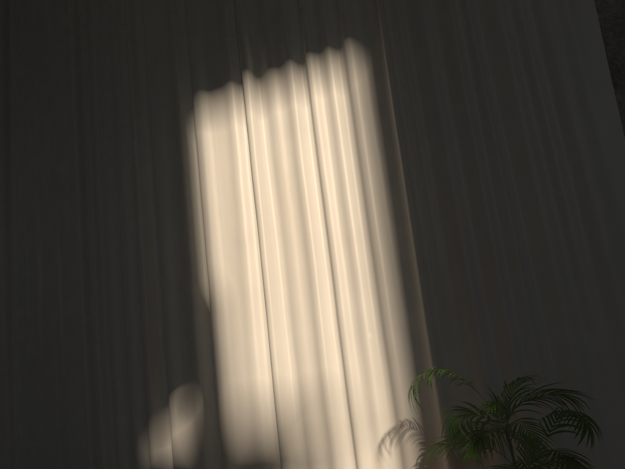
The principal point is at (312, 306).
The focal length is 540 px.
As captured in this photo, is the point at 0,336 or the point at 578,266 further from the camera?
the point at 0,336

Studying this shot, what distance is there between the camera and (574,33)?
4.12m

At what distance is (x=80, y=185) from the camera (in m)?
5.82

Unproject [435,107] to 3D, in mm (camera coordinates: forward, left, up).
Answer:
(4436, -1017, 1647)

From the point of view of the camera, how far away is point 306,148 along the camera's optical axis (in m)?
4.89

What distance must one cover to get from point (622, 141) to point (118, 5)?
5298mm

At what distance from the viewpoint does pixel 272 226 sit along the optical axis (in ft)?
16.2

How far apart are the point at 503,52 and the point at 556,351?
7.86 ft

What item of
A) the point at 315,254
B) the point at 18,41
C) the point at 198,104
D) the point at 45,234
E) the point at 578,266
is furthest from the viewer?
the point at 18,41

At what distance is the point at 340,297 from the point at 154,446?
2300 mm

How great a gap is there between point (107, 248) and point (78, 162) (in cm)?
108

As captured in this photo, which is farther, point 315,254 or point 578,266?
point 315,254

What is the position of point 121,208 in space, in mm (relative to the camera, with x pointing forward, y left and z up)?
(5567, 1980, 1022)

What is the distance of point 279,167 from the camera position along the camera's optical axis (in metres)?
4.94

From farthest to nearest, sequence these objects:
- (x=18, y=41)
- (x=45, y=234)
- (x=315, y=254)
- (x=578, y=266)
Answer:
1. (x=18, y=41)
2. (x=45, y=234)
3. (x=315, y=254)
4. (x=578, y=266)

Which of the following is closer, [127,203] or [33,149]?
[127,203]

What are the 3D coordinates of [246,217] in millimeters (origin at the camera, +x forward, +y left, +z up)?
(5034, 616, 844)

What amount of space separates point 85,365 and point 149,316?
90cm

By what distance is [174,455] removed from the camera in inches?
197

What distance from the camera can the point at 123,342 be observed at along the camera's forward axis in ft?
17.9

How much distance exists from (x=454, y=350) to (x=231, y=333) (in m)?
2.02

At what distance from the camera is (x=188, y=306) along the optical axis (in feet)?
16.9

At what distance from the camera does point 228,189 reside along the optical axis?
5148 millimetres
